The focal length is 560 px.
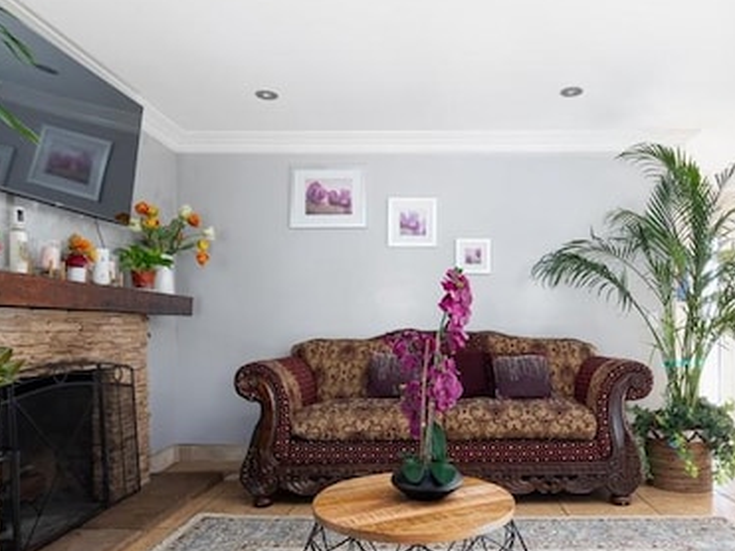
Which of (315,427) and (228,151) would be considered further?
(228,151)

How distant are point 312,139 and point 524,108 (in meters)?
1.53

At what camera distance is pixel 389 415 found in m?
3.05

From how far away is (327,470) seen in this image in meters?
3.06

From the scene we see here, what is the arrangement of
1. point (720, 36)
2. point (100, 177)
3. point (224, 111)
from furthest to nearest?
1. point (224, 111)
2. point (100, 177)
3. point (720, 36)

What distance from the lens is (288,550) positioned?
247 centimetres

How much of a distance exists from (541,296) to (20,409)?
10.3 ft

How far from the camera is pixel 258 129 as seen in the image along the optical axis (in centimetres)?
421

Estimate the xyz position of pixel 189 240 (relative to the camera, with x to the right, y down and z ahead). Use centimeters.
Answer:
(-125, -23, 426)

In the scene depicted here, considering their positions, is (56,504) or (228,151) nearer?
(56,504)

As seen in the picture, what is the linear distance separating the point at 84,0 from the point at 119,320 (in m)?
1.65

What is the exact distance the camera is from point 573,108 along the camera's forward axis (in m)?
3.58

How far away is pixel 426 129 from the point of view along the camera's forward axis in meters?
4.07

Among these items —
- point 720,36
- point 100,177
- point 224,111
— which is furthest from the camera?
point 224,111

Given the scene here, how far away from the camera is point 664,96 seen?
336cm

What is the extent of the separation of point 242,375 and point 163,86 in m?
1.78

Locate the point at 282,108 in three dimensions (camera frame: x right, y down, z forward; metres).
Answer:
(-0.52, -1.05, 3.81)

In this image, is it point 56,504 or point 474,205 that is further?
point 474,205

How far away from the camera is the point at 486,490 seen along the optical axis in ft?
5.81

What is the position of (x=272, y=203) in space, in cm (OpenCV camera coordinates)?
(-67, -51, 428)

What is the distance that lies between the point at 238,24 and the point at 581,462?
281 cm

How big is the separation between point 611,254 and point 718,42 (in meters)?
1.57

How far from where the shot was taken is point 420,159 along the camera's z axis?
4189 mm
